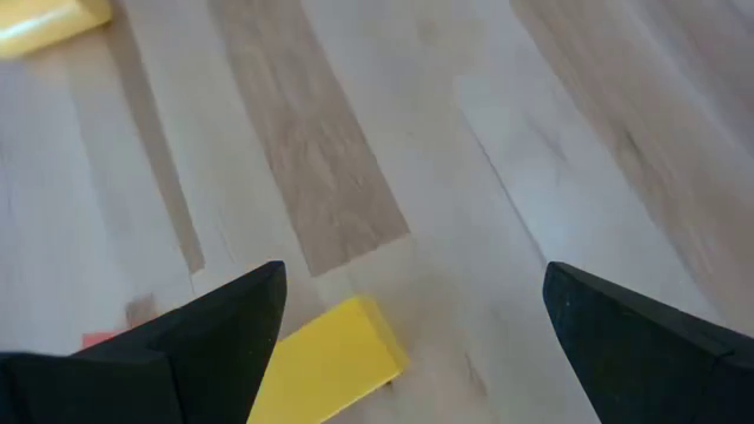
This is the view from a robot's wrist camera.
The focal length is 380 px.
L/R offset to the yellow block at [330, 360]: left 0.030 m
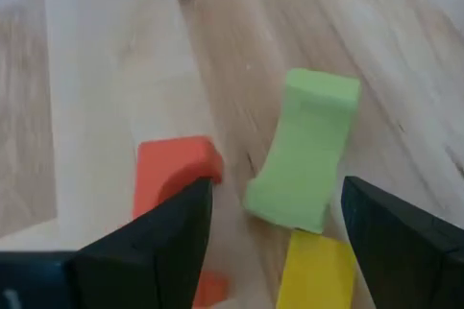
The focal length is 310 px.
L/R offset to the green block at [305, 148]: right 0.012 m
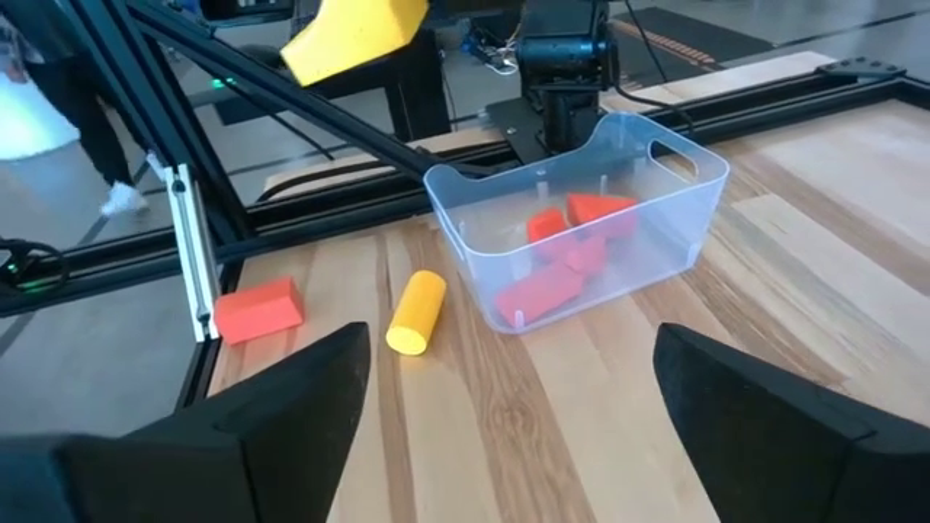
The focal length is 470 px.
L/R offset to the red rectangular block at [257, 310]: left 0.176 m
